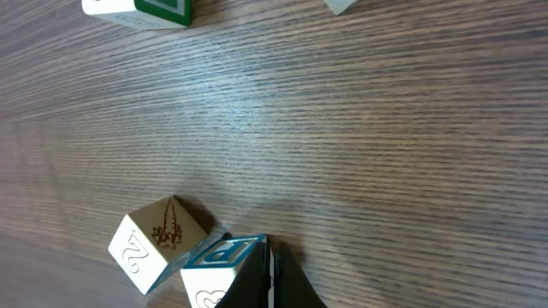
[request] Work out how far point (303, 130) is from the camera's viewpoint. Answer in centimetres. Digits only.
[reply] 11.3
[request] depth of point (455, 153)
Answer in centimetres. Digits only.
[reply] 9.2
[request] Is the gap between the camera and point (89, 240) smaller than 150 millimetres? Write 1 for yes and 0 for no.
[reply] 0
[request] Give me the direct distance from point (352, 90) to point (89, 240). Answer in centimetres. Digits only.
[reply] 20.3
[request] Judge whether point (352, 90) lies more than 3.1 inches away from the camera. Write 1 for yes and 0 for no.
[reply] 1
